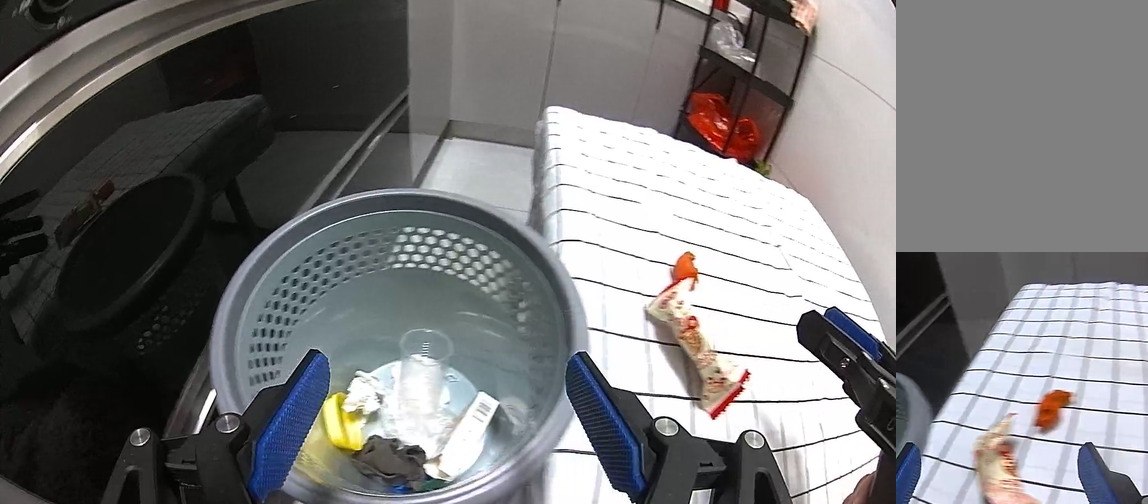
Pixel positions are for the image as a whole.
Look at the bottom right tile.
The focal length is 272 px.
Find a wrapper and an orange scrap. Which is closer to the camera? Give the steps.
Wrapper: at (1007, 490), depth ≈ 18.9 cm
Orange scrap: at (1053, 408), depth ≈ 26.2 cm
Depths: 18.9 < 26.2
Closer to the camera: wrapper
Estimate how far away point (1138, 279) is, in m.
1.026
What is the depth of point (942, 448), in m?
0.269
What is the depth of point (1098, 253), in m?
1.022
